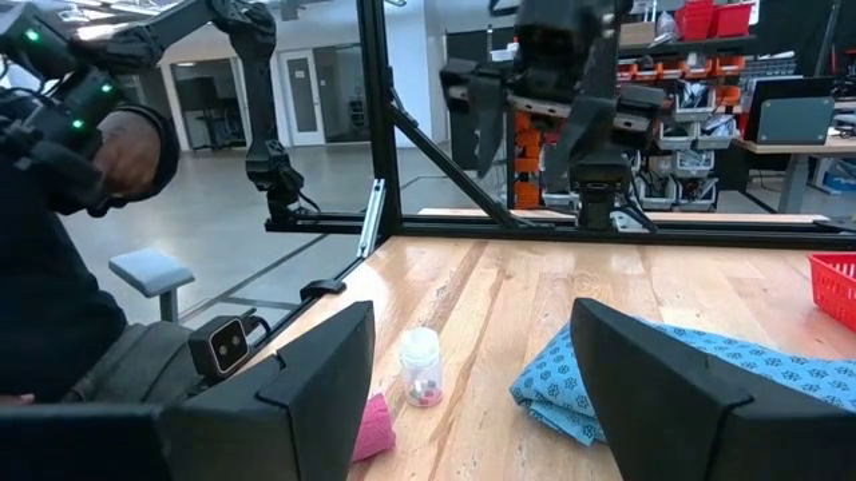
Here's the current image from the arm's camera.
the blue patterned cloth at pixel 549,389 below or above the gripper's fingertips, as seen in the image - Below.
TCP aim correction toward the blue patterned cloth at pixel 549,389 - Right 7.8 centimeters, then down 16.0 centimeters.
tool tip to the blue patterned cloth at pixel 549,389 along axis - 16.6 centimeters.
